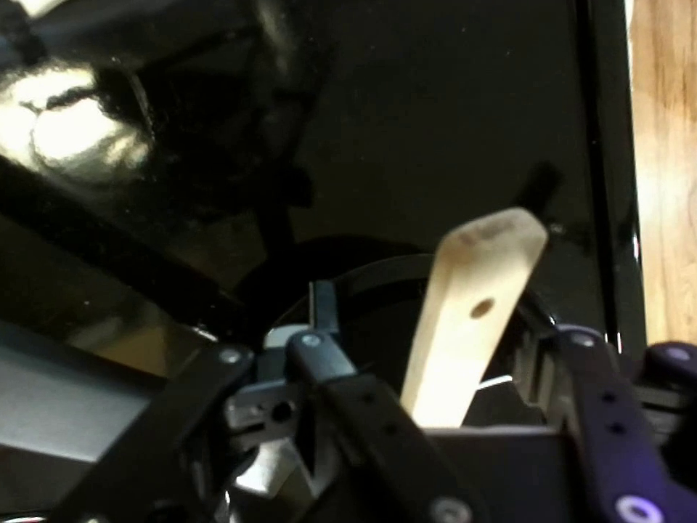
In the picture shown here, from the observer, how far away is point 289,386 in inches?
4.57

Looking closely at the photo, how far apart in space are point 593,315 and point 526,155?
118 mm

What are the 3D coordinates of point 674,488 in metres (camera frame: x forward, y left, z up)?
(0.075, -0.044, -0.031)

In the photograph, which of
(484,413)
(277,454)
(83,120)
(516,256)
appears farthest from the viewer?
(484,413)

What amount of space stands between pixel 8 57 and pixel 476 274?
0.195m

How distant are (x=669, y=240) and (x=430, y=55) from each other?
5.337 ft

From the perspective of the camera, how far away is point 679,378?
0.116m

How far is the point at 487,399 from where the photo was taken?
0.322m

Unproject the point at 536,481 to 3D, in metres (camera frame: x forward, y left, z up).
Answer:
(0.086, -0.030, -0.035)

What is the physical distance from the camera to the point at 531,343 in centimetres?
14.0

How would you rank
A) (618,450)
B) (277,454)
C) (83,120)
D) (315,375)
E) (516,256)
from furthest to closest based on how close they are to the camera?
1. (83,120)
2. (277,454)
3. (516,256)
4. (315,375)
5. (618,450)

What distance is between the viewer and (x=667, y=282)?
5.436 ft

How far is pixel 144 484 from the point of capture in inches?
3.15

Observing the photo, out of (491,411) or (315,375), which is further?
(491,411)

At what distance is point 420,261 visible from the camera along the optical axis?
286 mm

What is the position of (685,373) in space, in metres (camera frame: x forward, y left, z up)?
(0.116, -0.070, -0.023)

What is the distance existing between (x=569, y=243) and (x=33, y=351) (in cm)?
28.1

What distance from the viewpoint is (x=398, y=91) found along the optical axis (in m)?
0.258

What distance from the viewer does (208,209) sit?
0.797 feet

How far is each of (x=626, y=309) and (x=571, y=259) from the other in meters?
0.057

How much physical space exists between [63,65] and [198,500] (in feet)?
0.634

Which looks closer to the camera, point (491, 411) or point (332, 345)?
point (332, 345)

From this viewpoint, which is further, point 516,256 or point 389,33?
point 389,33
